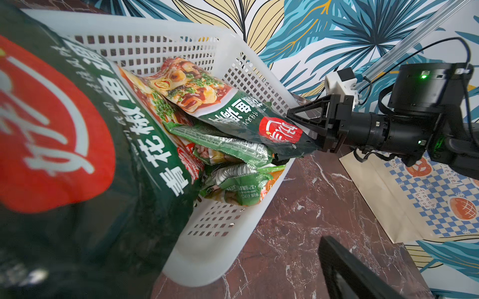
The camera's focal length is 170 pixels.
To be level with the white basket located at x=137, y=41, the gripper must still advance 8 in.
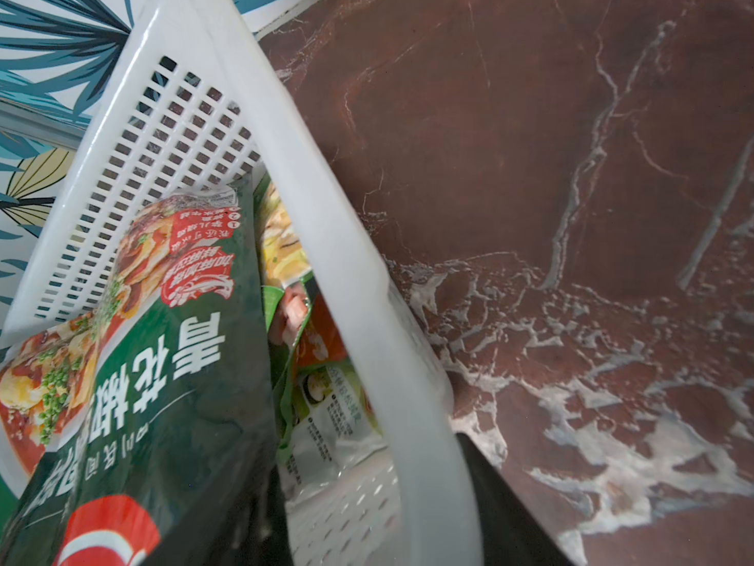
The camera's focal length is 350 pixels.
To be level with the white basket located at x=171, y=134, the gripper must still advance 7 in.
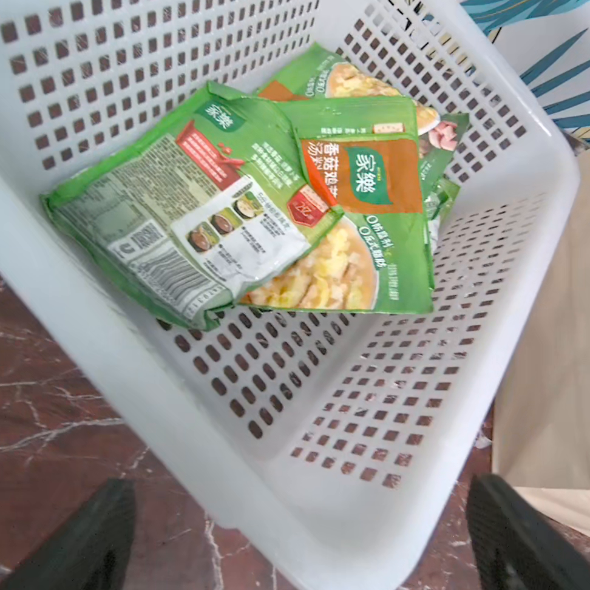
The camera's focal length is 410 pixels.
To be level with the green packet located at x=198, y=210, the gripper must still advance 7 in.
